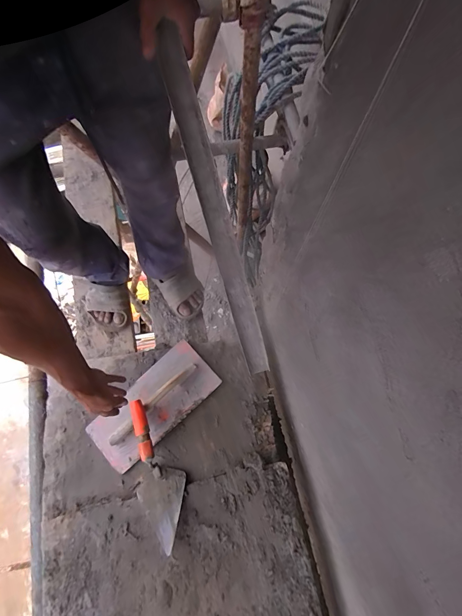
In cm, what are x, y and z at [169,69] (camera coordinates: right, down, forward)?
(-8.5, -32.8, 42.4)

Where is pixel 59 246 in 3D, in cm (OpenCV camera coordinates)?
(-29.3, -10.5, 52.7)

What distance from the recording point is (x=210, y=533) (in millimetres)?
701

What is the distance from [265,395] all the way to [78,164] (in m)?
0.985

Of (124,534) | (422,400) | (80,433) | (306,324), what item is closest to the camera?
(422,400)

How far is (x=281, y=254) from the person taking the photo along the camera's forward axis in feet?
2.197

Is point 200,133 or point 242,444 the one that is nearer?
point 200,133

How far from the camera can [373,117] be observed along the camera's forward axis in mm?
297

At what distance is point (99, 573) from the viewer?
2.166 ft

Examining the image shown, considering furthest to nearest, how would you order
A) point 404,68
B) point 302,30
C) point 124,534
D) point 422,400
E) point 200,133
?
1. point 302,30
2. point 124,534
3. point 200,133
4. point 422,400
5. point 404,68

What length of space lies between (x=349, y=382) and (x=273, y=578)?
1.735 ft

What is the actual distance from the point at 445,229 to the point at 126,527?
2.684 ft

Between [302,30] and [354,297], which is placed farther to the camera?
[302,30]

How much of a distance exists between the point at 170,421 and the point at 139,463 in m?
0.122

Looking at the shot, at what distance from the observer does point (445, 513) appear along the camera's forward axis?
0.308 metres

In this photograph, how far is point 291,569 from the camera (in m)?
0.681

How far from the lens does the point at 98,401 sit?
52.6 centimetres

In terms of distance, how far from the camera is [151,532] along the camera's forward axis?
0.691 metres

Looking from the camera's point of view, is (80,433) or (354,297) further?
(80,433)

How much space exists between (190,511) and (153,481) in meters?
0.108

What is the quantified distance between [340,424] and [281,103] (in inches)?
42.03

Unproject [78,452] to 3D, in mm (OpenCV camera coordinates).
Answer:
(-373, 353, 757)

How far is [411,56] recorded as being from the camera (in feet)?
0.793
